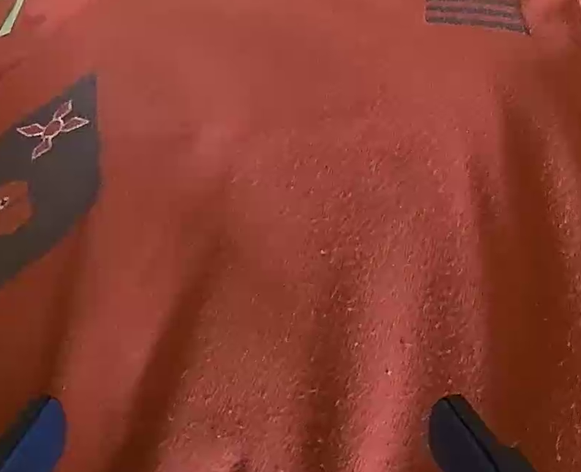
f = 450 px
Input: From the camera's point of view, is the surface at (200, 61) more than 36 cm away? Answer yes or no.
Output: no
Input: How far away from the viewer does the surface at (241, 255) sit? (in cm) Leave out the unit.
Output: 16.7
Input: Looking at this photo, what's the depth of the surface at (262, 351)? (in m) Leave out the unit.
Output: 0.144
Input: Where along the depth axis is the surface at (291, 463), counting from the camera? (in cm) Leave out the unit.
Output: 12.4
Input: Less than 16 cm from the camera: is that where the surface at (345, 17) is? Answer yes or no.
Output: no
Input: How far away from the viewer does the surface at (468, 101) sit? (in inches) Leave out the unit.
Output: 7.6
